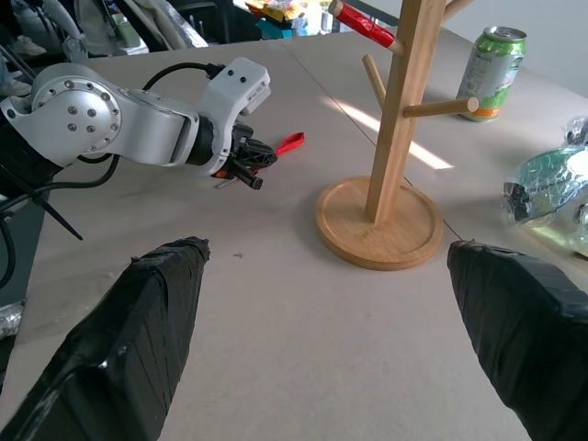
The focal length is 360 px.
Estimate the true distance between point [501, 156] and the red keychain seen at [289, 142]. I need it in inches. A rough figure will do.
Roughly 11 in
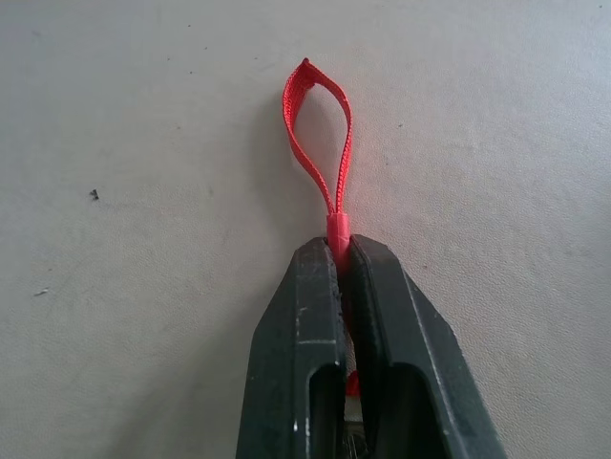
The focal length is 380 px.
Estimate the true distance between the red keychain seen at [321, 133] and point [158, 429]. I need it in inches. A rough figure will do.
Roughly 4 in
